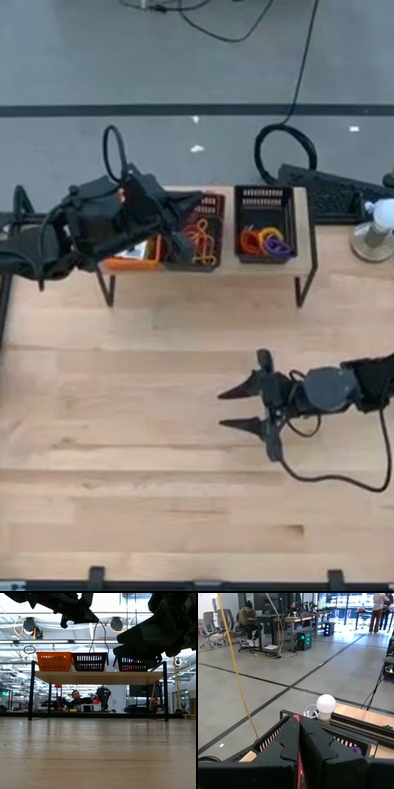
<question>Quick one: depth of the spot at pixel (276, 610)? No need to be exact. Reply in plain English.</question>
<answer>Somewhere near 13 ft.</answer>
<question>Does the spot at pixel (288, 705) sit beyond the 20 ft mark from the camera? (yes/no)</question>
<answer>no</answer>
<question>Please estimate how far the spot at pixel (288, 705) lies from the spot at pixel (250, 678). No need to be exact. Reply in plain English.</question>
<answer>It's about 4 ft.</answer>
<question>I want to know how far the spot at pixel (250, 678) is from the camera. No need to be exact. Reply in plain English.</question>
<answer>Maybe 10 ft.</answer>
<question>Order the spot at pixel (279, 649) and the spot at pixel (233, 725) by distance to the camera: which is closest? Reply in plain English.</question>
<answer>The spot at pixel (233, 725) is closer to the camera.</answer>
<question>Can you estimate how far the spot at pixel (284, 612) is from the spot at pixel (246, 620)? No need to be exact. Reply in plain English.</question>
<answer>It's about 3 ft.</answer>
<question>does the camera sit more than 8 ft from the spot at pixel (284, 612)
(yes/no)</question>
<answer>yes</answer>
